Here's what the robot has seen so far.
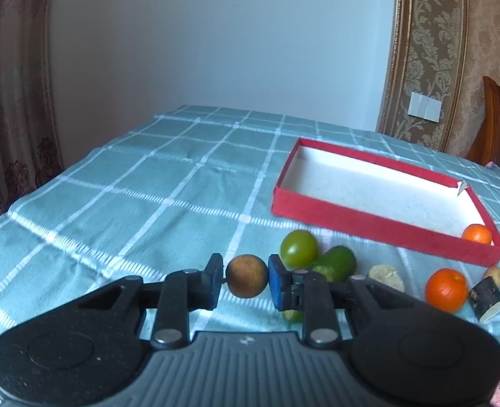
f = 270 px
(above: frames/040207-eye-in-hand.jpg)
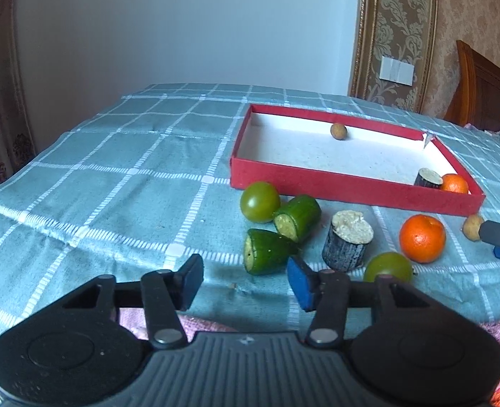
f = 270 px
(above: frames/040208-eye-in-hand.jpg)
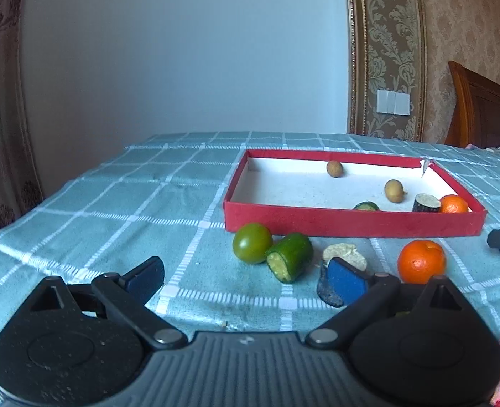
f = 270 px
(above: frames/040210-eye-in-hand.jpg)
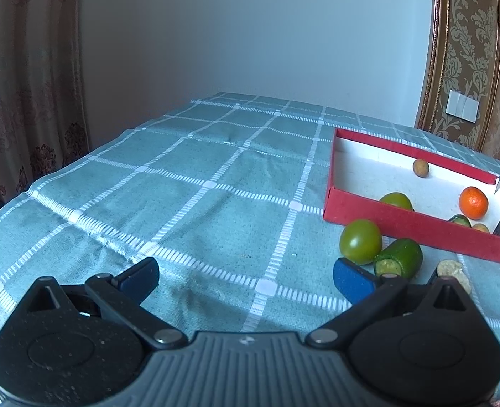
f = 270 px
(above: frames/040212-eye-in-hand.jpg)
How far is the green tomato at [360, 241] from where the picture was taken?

Approx. 17.3 cm

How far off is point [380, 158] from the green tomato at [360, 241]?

Approx. 22.8 cm

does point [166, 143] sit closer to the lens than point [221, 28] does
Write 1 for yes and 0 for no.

1

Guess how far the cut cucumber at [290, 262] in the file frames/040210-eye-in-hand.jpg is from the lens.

Approx. 18.7 cm

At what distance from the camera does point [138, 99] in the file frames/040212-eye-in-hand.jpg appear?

Approx. 83.6 cm

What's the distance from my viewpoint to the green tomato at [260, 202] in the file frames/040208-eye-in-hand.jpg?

Approx. 20.8 cm

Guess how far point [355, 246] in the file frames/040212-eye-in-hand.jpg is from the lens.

Approx. 17.4 cm

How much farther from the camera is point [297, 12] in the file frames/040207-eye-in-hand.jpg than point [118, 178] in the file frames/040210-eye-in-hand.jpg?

28.1 cm

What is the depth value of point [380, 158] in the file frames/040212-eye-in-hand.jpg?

Approx. 35.0 cm

